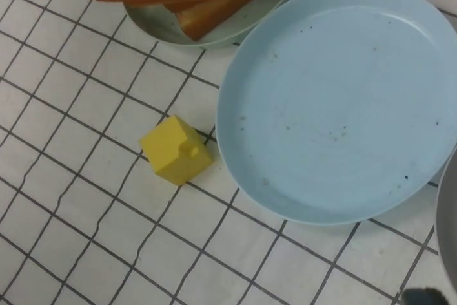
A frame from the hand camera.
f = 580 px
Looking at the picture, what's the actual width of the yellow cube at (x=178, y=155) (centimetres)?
4.4cm
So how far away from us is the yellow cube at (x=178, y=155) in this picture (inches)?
17.1in
